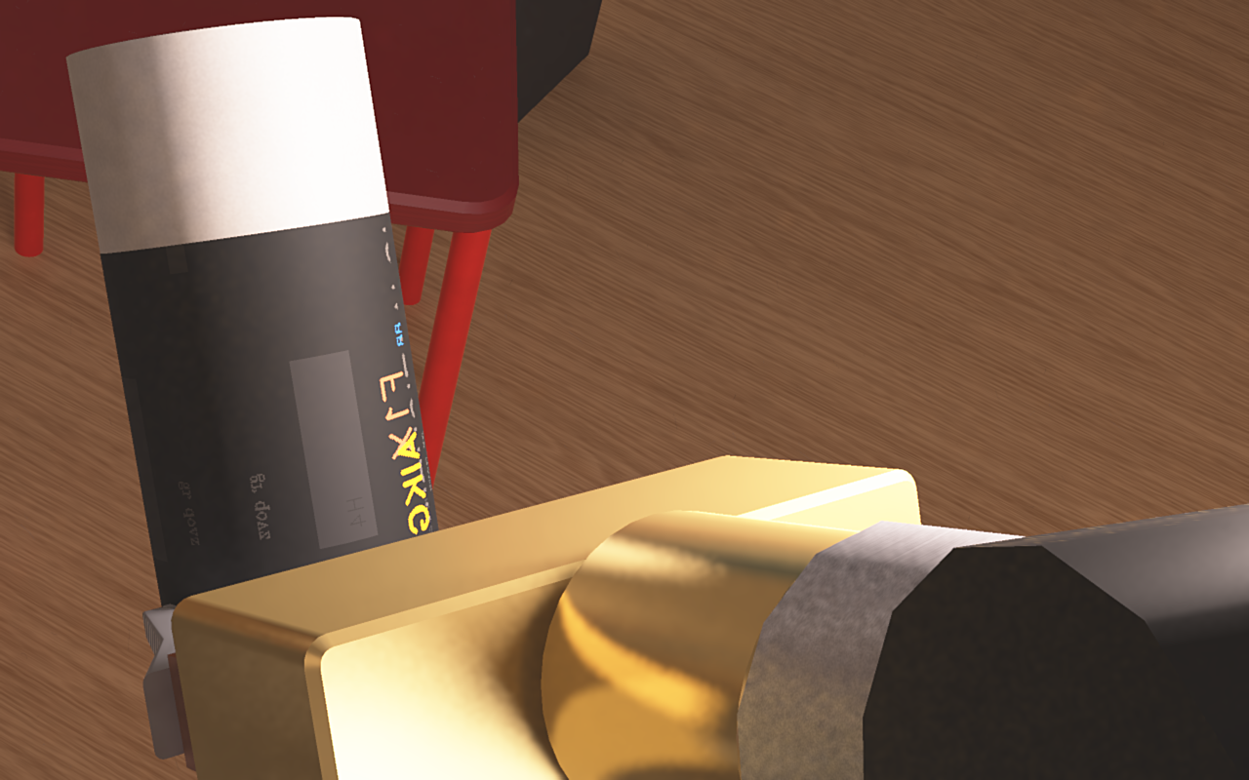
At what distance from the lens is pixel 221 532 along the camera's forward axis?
15.21 inches

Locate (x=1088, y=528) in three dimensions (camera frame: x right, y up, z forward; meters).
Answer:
(0.049, -0.015, 0.207)

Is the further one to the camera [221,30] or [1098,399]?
[1098,399]

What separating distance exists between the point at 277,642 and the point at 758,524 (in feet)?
0.238

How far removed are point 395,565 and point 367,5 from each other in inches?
51.39

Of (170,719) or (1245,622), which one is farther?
(170,719)

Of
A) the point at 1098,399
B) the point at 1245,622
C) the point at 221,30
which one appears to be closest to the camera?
the point at 1245,622

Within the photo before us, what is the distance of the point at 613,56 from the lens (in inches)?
94.59

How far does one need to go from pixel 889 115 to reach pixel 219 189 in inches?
83.85

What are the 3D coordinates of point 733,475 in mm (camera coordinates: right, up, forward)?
(20, -16, 358)

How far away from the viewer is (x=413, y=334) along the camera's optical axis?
77.93 inches

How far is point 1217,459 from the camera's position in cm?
211.8

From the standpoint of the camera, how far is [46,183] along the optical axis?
2.017 m

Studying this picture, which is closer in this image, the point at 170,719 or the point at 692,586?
the point at 692,586

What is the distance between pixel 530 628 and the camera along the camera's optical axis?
0.296 m

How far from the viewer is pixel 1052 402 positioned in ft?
6.972

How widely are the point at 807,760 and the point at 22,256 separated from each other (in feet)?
5.952

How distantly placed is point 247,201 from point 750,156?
1.969 m

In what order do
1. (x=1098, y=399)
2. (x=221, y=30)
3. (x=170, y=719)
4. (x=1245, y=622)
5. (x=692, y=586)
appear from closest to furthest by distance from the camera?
(x=1245, y=622) → (x=692, y=586) → (x=170, y=719) → (x=221, y=30) → (x=1098, y=399)

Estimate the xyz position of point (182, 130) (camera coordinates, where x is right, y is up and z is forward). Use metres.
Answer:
(-0.085, 0.050, 0.375)

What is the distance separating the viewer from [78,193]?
2.017 metres

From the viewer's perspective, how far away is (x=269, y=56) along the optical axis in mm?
377

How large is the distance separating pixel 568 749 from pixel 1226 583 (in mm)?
131
